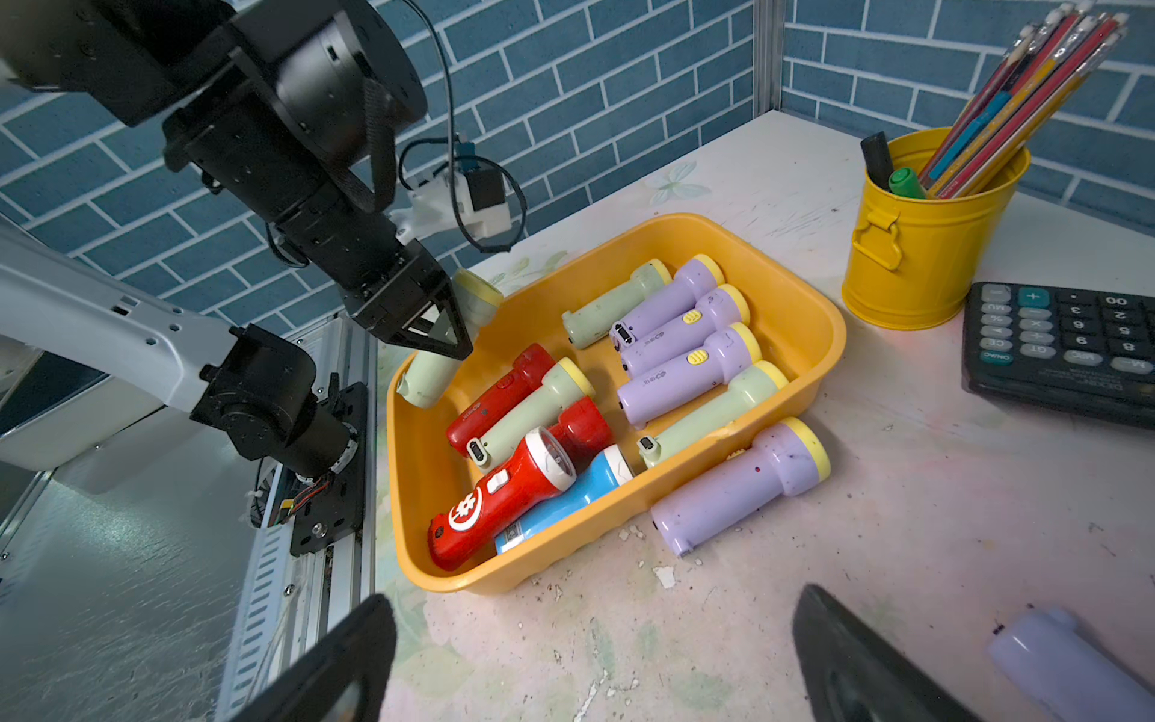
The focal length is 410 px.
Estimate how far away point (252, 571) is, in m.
0.400
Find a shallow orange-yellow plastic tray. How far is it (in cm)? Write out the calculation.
Pixel: (796, 322)
Endpoints: (392, 515), (792, 273)
Span in the image = √((792 − 392)² + (515 − 273)²) = 468 px
Real span ≈ 35.5 cm
Distance from the camera = focal length × real span ÷ span in the image = 410 × 35.5 ÷ 468 = 31.1 cm
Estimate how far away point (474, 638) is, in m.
0.303
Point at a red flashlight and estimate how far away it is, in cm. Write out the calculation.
Pixel: (535, 362)
Endpoints: (453, 447), (547, 352)
Span in the image = √((547 − 453)² + (447 − 352)²) = 134 px
Real span ≈ 12.1 cm
Distance from the camera = focal length × real span ÷ span in the image = 410 × 12.1 ÷ 134 = 37.0 cm
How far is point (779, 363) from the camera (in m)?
0.360
